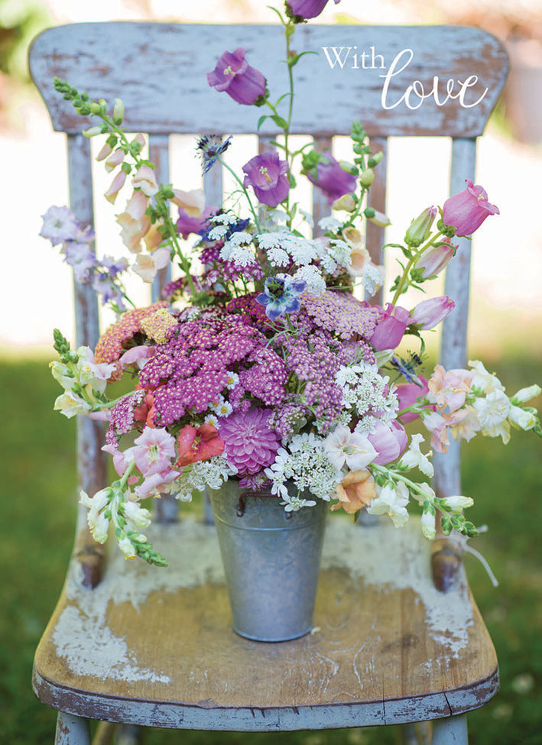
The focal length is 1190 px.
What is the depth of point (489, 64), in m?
1.27
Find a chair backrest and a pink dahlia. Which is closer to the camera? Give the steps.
Chair backrest: pixel (324, 110), depth ~ 129.0 cm
Pink dahlia: pixel (249, 440), depth ~ 101.5 cm
Depths: 101.5 < 129.0
Closer: pink dahlia
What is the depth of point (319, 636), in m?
1.16
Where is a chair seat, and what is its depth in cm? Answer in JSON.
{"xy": [267, 684], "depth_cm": 107.5}
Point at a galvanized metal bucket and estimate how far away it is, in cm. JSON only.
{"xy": [268, 562], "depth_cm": 111.1}
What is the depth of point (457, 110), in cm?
127.9
